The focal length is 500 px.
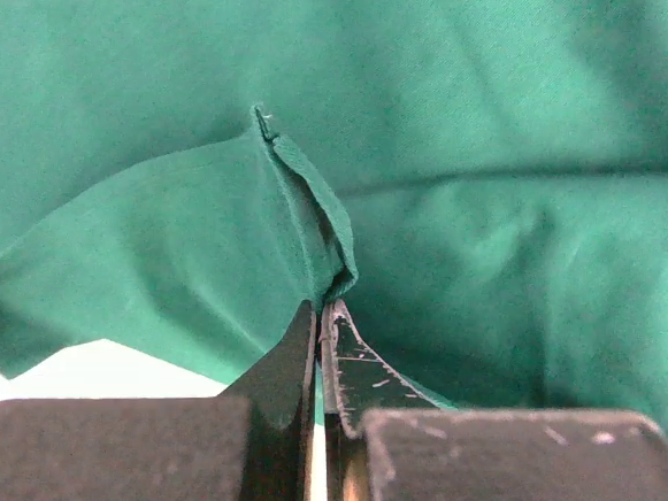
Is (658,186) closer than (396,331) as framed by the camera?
Yes

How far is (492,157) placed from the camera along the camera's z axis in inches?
8.54

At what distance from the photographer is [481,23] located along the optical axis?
0.659 feet

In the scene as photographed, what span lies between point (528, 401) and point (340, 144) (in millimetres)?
149

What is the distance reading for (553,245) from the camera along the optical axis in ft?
0.70

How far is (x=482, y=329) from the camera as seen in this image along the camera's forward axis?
0.771 feet

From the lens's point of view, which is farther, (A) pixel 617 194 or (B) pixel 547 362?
(B) pixel 547 362

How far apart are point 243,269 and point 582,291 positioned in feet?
0.49

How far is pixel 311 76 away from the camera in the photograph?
22.1 centimetres

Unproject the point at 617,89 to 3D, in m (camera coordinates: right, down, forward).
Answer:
(0.113, -0.064, 0.199)

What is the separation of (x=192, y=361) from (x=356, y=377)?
7.51 inches

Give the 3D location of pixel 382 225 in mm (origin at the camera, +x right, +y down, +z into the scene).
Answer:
(23, -12, 235)

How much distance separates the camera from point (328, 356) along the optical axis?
9.9cm

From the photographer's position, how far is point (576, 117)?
205mm

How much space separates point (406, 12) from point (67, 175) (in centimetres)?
19.2

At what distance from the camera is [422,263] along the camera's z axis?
0.767 feet

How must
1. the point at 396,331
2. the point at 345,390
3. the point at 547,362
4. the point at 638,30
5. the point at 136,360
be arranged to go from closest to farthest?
the point at 345,390
the point at 638,30
the point at 547,362
the point at 396,331
the point at 136,360

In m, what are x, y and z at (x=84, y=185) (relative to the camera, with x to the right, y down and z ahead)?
(-0.134, -0.035, 0.262)

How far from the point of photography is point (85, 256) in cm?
24.4

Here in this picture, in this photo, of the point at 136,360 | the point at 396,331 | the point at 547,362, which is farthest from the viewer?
the point at 136,360

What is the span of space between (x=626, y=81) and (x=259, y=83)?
6.03 inches

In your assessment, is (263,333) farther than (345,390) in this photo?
Yes

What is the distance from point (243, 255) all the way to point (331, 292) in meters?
0.10
